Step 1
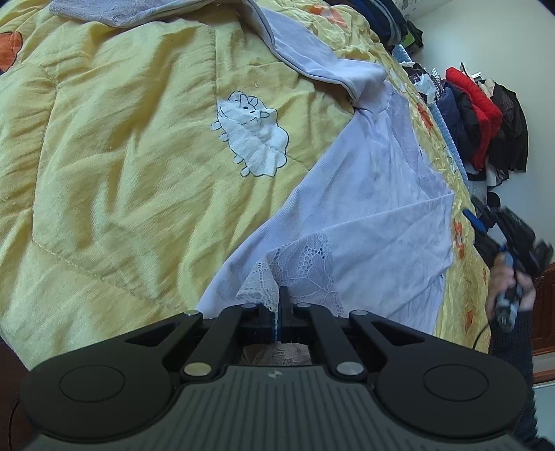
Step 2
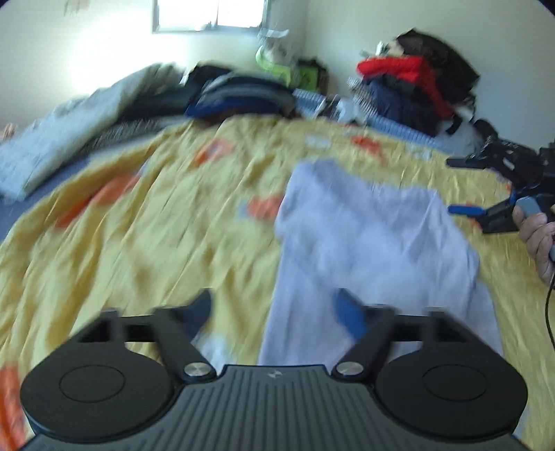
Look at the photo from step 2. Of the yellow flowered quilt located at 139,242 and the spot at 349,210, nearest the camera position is the yellow flowered quilt located at 139,242.
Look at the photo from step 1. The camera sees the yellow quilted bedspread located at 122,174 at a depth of 5 inches.
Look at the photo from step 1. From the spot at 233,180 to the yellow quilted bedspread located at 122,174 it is 3 inches.
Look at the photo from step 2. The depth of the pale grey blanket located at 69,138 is 21 inches.
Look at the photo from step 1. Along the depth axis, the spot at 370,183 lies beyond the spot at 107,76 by 6 inches.
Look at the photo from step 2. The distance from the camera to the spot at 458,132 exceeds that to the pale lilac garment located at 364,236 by 40 inches.
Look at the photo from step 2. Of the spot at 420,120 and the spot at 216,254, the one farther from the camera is the spot at 420,120.
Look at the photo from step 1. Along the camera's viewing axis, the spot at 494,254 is 13 inches out.
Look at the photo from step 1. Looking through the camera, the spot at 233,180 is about 6 inches away.
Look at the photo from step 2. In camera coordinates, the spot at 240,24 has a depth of 69 inches.
